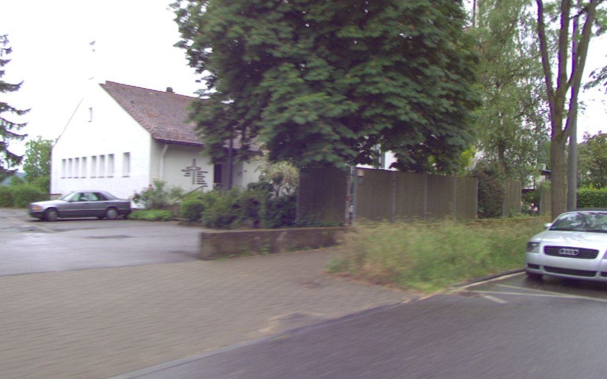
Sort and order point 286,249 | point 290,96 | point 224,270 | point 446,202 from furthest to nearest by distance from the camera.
point 446,202 → point 290,96 → point 286,249 → point 224,270

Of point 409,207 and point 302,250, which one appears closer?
point 302,250

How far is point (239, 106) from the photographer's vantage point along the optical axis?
14.7m

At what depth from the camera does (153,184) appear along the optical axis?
2385cm

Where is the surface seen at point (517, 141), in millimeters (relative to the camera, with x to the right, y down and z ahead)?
(10918, -2367, 26203)

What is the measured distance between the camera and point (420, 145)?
18007 mm

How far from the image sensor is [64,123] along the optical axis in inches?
1245

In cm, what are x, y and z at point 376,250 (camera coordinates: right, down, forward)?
(132, 108, 900)

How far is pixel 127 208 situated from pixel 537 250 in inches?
728

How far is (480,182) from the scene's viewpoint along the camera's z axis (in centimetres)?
1999

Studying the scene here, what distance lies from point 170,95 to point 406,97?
2260 cm

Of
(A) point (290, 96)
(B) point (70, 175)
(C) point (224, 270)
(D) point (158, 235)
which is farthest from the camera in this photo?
(B) point (70, 175)

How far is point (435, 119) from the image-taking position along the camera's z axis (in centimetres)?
1628

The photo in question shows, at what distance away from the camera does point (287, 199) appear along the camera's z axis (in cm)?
1562

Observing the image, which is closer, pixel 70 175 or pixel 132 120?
pixel 132 120

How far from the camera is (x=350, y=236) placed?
30.0 feet

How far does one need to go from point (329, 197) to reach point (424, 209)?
3937 mm

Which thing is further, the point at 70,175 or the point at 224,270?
the point at 70,175

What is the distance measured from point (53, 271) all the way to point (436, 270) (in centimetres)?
654

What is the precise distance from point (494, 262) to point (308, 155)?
5016 mm

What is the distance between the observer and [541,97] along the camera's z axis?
2617cm

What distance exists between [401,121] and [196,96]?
250 inches

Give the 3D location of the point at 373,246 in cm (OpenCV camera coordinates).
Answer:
(125, 101, 889)
